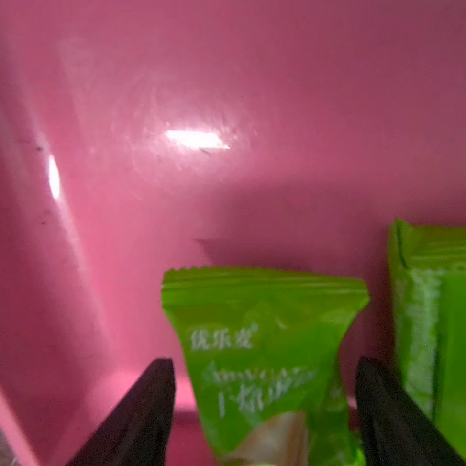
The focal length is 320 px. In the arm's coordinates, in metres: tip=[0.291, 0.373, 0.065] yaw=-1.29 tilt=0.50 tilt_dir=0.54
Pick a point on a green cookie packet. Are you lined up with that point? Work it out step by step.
Green cookie packet: at (259, 356)
Spot straight below the gripper: (265, 375)
Error right in the picture: about 0.000 m
Error up in the picture: about 0.012 m
Picture right, in the arm's axes = (cos(yaw), sin(yaw)) = (cos(-1.29), sin(-1.29)) = (0.277, -0.961)
Picture up, in the arm's axes = (-sin(yaw), cos(yaw)) = (0.961, 0.277)
Move = error right * picture right + error up * picture up = 0.000 * (0.277, -0.961) + 0.012 * (0.961, 0.277) = (0.012, 0.003) m
New position = tip + move = (0.291, 0.373) + (0.012, 0.003) = (0.303, 0.376) m
Length of the move = sqrt(0.012^2 + 0.003^2) = 0.012 m
Lined up (within 0.02 m)? 0.012 < 0.02, so yes
